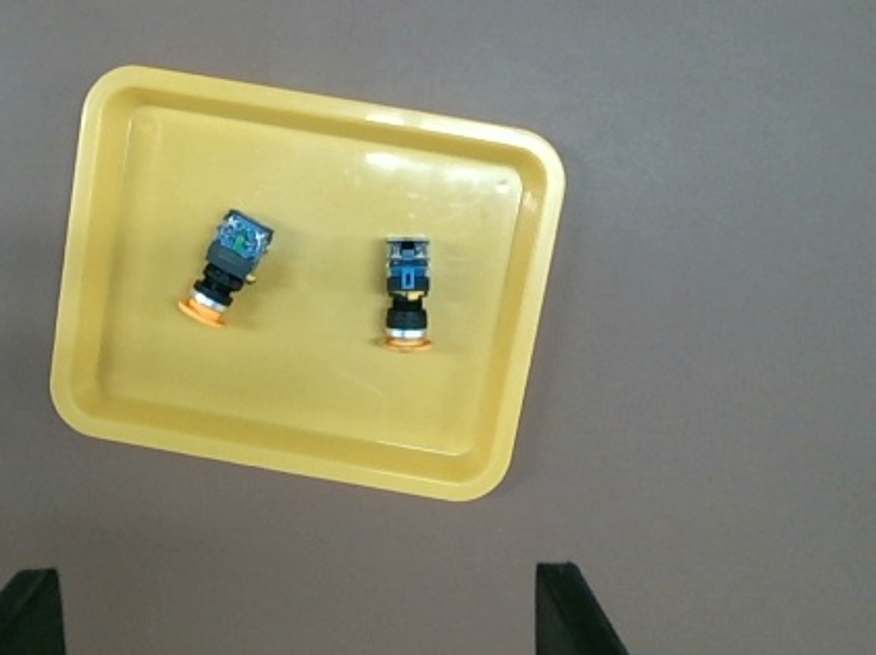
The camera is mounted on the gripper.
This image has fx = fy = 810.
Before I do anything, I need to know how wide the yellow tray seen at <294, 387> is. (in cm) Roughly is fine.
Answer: 33
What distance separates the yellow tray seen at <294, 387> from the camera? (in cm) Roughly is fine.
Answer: 59
